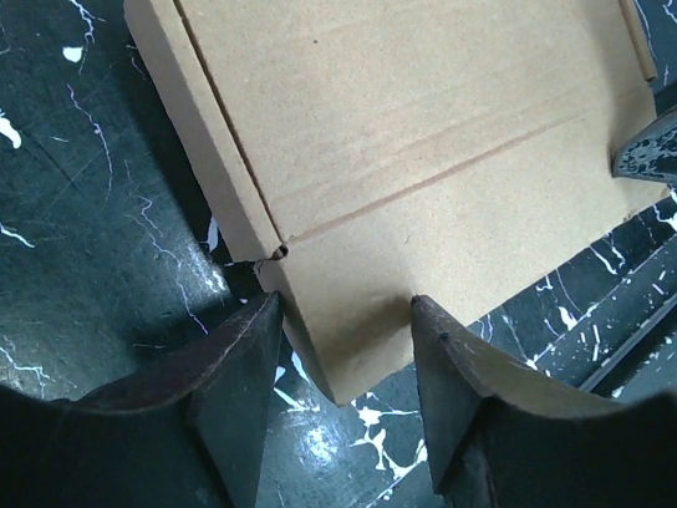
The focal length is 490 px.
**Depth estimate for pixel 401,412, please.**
19.9 centimeters

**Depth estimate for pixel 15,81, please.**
15.3 centimeters

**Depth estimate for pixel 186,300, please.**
17.0 centimeters

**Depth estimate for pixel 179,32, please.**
12.6 centimeters

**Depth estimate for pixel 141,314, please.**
16.4 centimeters

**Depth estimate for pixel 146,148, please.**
16.7 centimeters

